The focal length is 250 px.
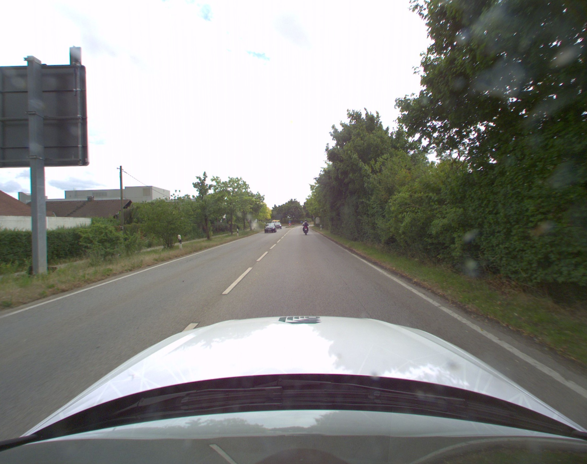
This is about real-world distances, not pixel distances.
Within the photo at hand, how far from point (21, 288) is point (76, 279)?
3.54 feet

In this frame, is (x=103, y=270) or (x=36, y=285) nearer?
(x=36, y=285)

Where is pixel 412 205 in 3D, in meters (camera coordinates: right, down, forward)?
(3.77, -0.84, 7.94)

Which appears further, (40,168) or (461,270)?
(40,168)

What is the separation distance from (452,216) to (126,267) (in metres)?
10.4

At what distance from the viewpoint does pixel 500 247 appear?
16.6 feet

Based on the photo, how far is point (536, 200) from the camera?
424cm

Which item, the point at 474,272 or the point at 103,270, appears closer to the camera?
the point at 474,272

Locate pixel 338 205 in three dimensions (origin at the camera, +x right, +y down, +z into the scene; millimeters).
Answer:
(3703, -2118, 20527)

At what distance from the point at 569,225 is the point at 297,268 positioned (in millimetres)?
6136

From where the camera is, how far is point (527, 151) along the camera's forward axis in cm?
433

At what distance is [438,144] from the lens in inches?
242

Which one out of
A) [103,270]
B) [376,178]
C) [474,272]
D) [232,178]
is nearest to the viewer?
[474,272]

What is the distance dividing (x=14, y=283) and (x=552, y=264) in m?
12.9

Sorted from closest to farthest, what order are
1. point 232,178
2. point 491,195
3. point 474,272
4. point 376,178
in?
1. point 491,195
2. point 474,272
3. point 376,178
4. point 232,178

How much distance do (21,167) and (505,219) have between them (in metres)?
14.9

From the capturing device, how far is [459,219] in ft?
19.3

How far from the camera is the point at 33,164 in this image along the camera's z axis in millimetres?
8510

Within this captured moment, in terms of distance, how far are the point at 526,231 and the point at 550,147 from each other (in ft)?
4.76

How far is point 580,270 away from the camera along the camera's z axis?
12.4ft

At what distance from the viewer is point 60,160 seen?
351 inches

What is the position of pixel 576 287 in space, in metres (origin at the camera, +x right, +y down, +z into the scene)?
(4.93, 0.94, 4.39)

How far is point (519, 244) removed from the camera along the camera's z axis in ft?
15.4
